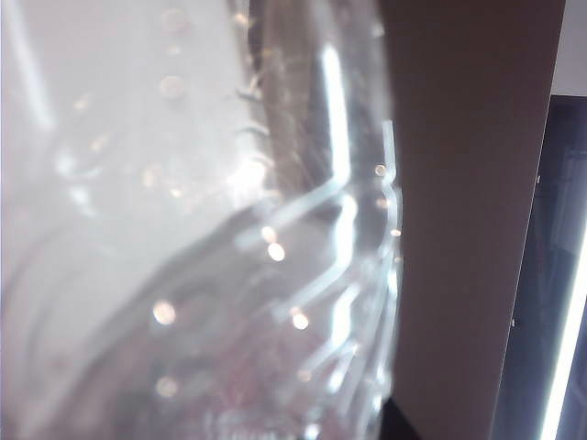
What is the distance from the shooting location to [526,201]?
49.4 cm

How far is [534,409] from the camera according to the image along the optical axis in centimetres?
365.9

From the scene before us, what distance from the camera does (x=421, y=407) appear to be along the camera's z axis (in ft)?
1.73

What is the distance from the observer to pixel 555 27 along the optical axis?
463 millimetres

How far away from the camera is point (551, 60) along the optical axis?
1.540 feet
